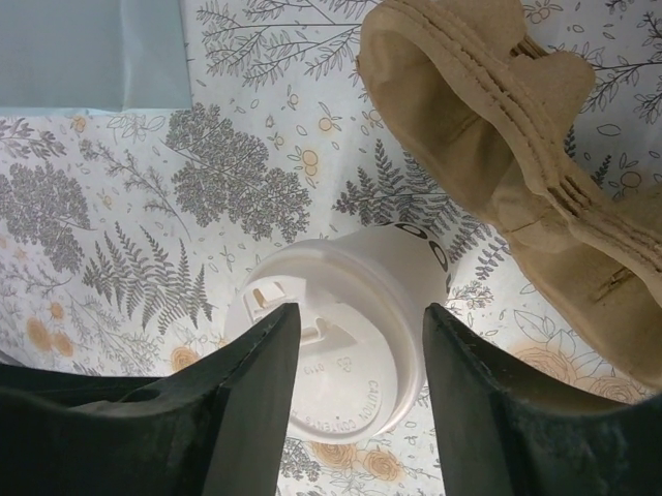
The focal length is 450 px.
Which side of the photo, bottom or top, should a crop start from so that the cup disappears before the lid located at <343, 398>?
top
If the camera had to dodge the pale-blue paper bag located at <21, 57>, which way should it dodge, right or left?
right
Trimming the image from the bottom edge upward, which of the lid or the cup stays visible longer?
the cup
